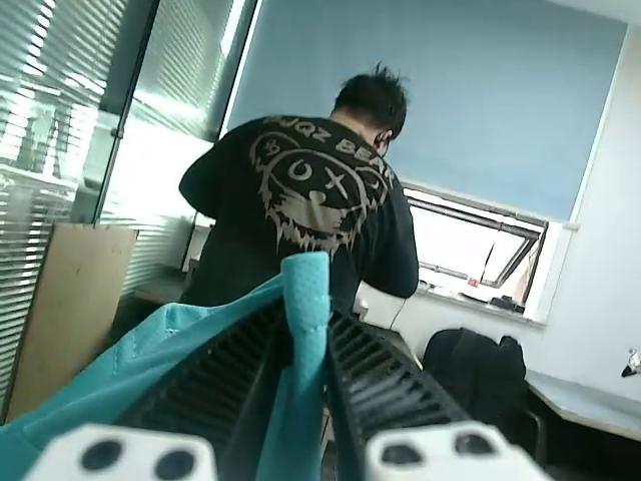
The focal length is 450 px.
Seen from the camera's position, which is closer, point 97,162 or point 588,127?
point 97,162

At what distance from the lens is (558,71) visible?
2204 mm

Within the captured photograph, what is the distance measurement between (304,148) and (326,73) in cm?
157.3

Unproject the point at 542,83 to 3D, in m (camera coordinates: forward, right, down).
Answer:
(2.209, 1.033, -0.765)

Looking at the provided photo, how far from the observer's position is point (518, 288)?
2327mm

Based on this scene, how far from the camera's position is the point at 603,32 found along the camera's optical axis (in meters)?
2.191

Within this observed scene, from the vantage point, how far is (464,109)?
7.319 ft

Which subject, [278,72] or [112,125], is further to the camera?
[278,72]

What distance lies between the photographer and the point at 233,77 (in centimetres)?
229.1

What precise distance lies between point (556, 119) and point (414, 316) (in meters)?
1.194

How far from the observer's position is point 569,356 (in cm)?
228.9

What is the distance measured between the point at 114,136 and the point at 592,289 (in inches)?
88.07

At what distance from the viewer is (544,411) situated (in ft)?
6.268

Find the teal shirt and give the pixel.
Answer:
[151,362]

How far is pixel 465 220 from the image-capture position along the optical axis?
232.4 centimetres

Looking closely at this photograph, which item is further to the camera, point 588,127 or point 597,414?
point 588,127

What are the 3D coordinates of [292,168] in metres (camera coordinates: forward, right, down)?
(0.817, -0.068, -0.131)

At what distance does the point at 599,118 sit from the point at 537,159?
0.352 metres
